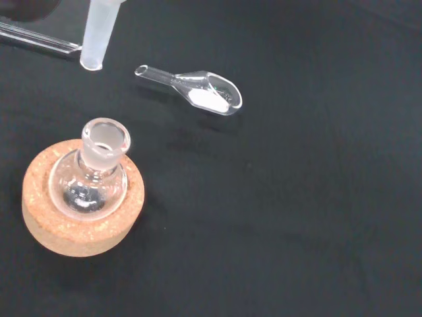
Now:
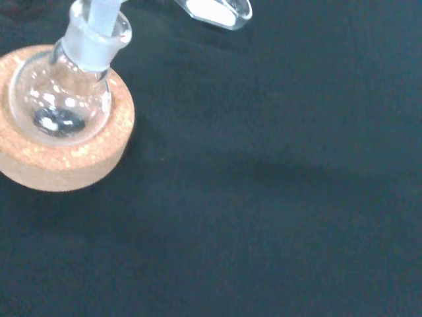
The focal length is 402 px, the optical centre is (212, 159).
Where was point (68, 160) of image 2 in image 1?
[92, 234]
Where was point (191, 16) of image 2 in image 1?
[192, 104]
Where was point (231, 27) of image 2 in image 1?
[224, 113]
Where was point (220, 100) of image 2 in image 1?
[214, 175]
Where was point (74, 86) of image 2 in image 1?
[100, 176]
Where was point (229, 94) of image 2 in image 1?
[222, 170]
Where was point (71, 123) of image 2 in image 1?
[95, 203]
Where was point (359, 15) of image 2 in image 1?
[335, 98]
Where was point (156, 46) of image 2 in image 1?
[162, 131]
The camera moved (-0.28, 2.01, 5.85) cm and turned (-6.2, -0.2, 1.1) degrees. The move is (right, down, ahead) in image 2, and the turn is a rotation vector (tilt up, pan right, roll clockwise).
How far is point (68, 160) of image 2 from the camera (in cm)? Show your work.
Match in image 1: (92, 234)
Lens distortion: small
Without the rotation = (92, 234) rotated by (6.2, 0.2, -1.1) degrees = (96, 192)
Disparity in y = 192 - 160 = 32 px
Pixels from centre = 192 - 159 = 33 px
Depth = (focal length * move down - pixels from centre * move ahead) / disparity = (402 * 2.01 - 33 * 5.85) / 32 = (808.02 - 193.05) / 32 = 614.97 / 32 = 19.2 cm
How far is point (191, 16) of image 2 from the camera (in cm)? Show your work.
Match in image 1: (192, 104)
Lens distortion: small
Without the rotation = (192, 104) rotated by (6.2, 0.2, -1.1) degrees = (192, 59)
Disparity in y = 59 - 16 = 43 px
Pixels from centre = 59 - 159 = -100 px
Depth = (focal length * move down - pixels from centre * move ahead) / disparity = (402 * 2.01 - (-100) * 5.85) / 43 = (808.02 - (-585)) / 43 = 1393.02 / 43 = 32.4 cm
